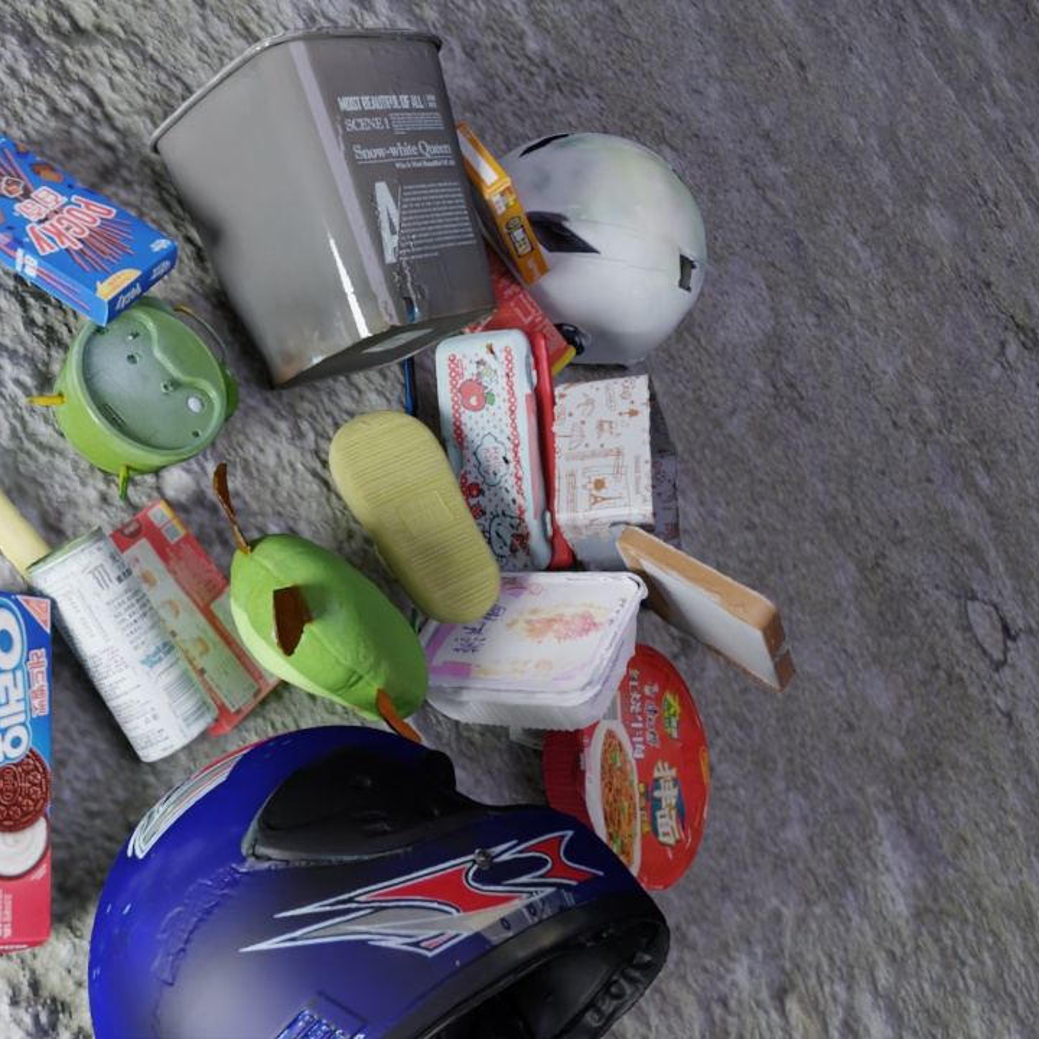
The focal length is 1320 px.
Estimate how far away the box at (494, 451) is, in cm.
110.5
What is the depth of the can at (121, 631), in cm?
84.2
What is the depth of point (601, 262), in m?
1.185
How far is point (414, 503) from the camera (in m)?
0.984
